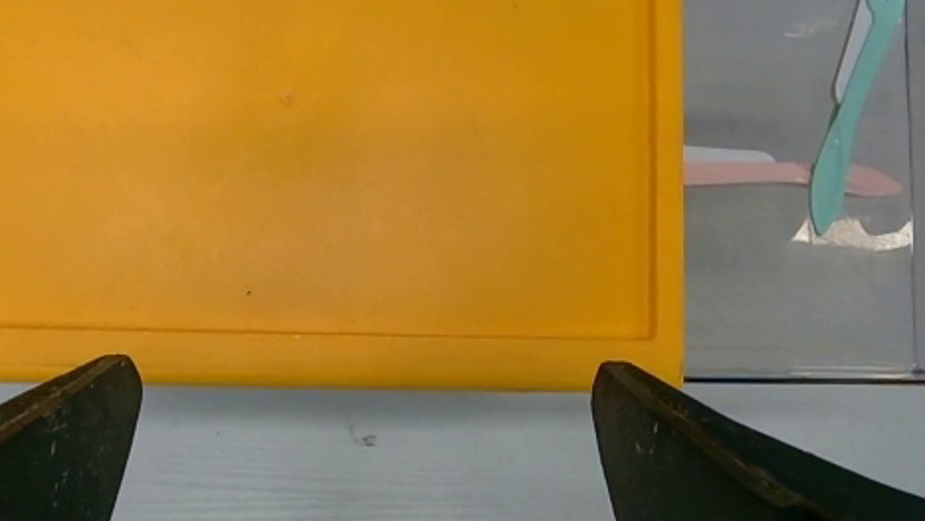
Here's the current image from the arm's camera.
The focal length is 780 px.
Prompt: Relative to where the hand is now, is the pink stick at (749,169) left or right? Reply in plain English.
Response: My answer: right.

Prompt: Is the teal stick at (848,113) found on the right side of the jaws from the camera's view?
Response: Yes

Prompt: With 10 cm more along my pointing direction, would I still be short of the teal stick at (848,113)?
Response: Yes

